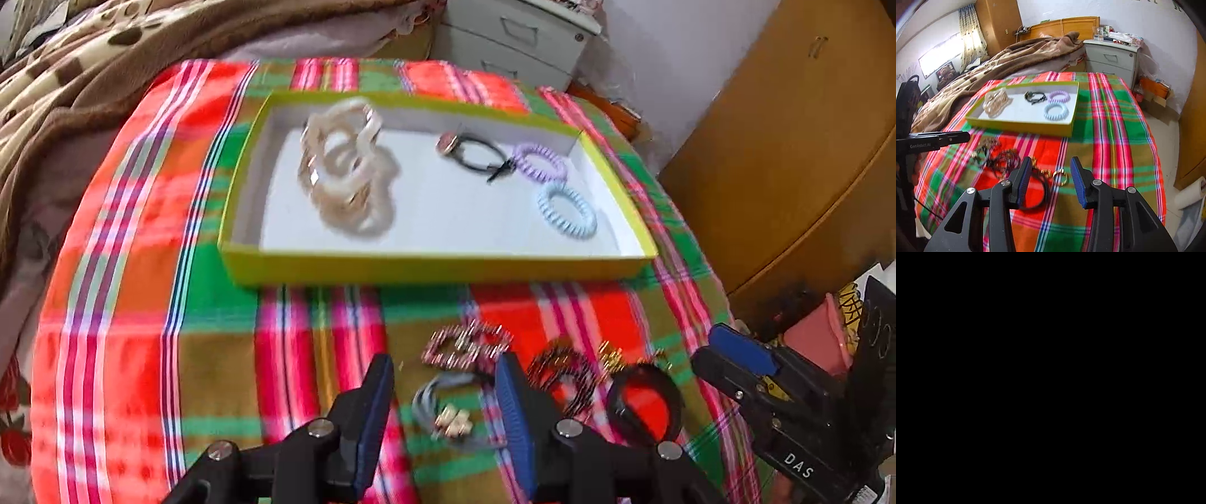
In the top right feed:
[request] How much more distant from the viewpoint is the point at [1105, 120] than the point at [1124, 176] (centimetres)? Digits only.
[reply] 7.4
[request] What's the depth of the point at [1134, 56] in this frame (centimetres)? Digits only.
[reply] 50.9
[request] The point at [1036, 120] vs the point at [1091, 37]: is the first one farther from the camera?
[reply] No.
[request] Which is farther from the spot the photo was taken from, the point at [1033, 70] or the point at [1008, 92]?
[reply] point at [1033, 70]
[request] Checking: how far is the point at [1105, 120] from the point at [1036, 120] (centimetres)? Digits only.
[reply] 13.8
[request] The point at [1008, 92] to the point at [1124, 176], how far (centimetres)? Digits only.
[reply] 36.6
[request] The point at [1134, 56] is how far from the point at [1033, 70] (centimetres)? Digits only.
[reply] 65.5
